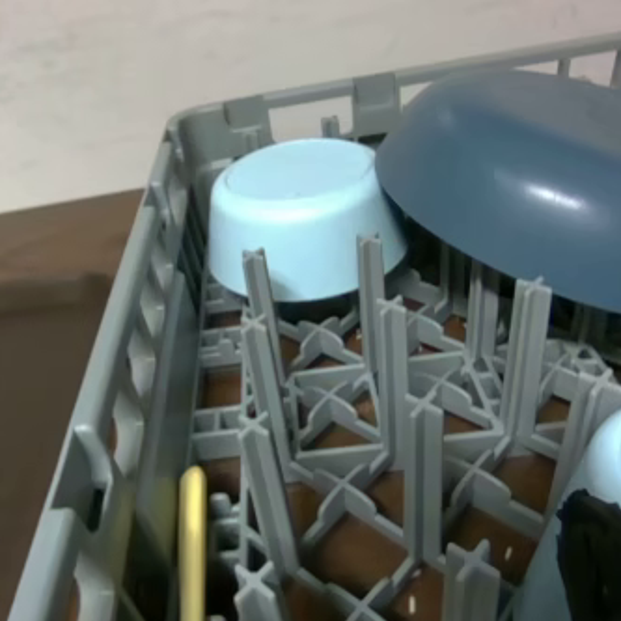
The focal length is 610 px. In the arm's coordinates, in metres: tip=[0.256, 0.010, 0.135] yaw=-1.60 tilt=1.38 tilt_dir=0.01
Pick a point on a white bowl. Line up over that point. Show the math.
White bowl: pixel (299, 204)
Going straight down, the gripper lands: below the picture
Offset right in the picture ≈ 0.014 m
Offset up in the picture ≈ 0.228 m
Picture right, in the arm's axes = (cos(yaw), sin(yaw)) = (cos(-1.60), sin(-1.60)) = (-0.029, -1.000)
Picture up, in the arm's axes = (-sin(yaw), cos(yaw)) = (1.000, -0.029)
Move = offset right · picture right + offset up · picture up = 0.014 · (-0.029, -1.000) + 0.228 · (1.000, -0.029) = (0.228, -0.021) m
Goal = tip + move = (0.256, 0.010) + (0.228, -0.021) = (0.484, -0.011) m
Length of the move = √(0.228² + (-0.021)²) = 0.229 m
Already lined up (within 0.02 m)? 0.229 ≥ 0.02, so no
